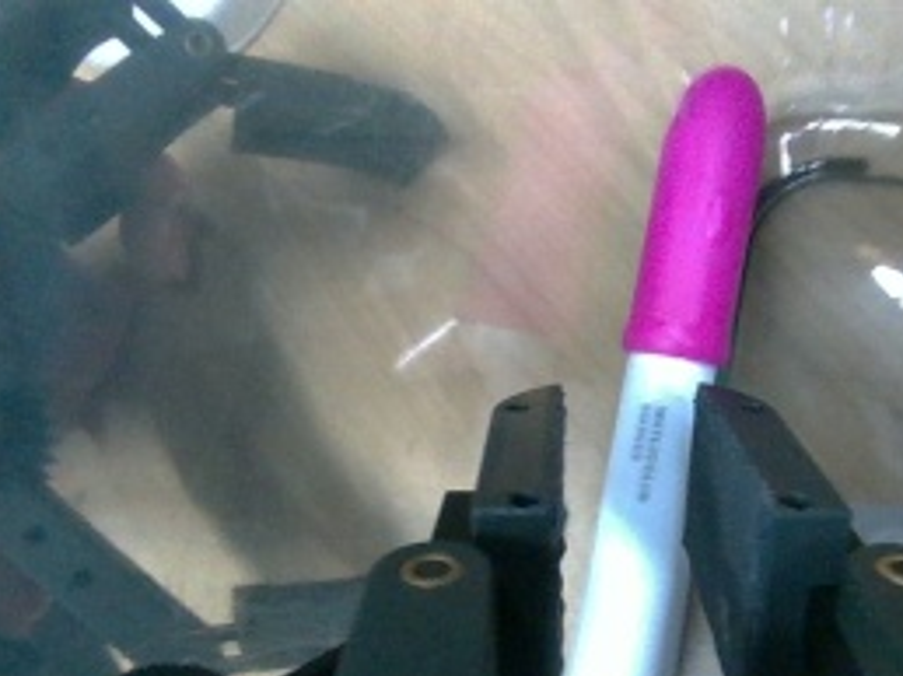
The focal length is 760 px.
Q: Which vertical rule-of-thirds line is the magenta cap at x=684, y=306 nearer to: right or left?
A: Right
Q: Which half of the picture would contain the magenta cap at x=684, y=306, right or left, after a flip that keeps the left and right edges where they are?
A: Right
